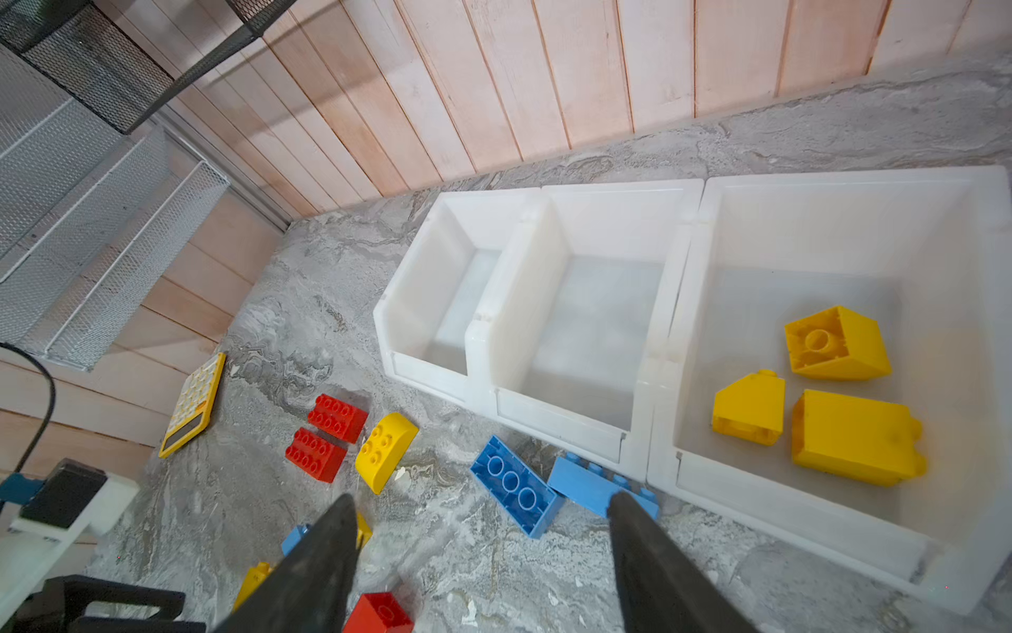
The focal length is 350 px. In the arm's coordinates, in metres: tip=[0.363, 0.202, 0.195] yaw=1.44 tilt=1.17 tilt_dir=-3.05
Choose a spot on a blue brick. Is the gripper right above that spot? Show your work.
Blue brick: pixel (518, 489)
Going straight down, the gripper lands at: (609, 558)
Error right in the picture ≈ -0.050 m
Error up in the picture ≈ 0.039 m
Picture right, in the arm's axes = (cos(yaw), sin(yaw)) = (cos(1.44), sin(1.44)) = (0.130, 0.991)
Picture up, in the arm's axes = (-sin(yaw), cos(yaw)) = (-0.991, 0.130)
Move = error right × picture right + error up × picture up = -0.050 × (0.130, 0.991) + 0.039 × (-0.991, 0.130) = (-0.045, -0.044) m
Target = tip + move = (0.363, 0.202) + (-0.045, -0.044) = (0.318, 0.158) m
Distance to move = √((-0.045)² + (-0.044)²) = 0.063 m
Lined up (within 0.02 m)? 0.063 ≥ 0.02, so no
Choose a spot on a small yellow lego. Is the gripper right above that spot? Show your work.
Small yellow lego: pixel (381, 453)
Going straight down, the gripper lands at: (609, 558)
Error right in the picture ≈ -0.180 m
Error up in the picture ≈ 0.080 m
Picture right, in the arm's axes = (cos(yaw), sin(yaw)) = (cos(1.44), sin(1.44)) = (0.130, 0.991)
Picture up, in the arm's axes = (-sin(yaw), cos(yaw)) = (-0.991, 0.130)
Move = error right × picture right + error up × picture up = -0.180 × (0.130, 0.991) + 0.080 × (-0.991, 0.130) = (-0.103, -0.168) m
Target = tip + move = (0.363, 0.202) + (-0.103, -0.168) = (0.260, 0.034) m
Distance to move = √((-0.103)² + (-0.168)²) = 0.197 m
Lined up (within 0.02 m)? 0.197 ≥ 0.02, so no
